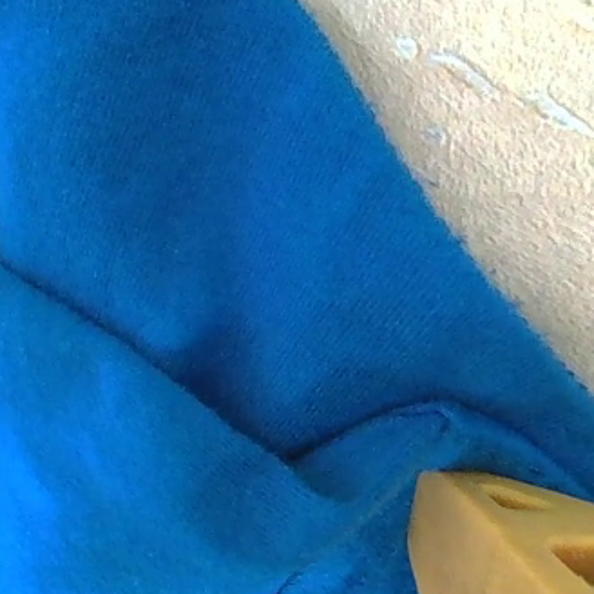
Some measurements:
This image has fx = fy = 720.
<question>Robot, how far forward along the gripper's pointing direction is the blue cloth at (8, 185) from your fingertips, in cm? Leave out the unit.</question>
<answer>2.0</answer>
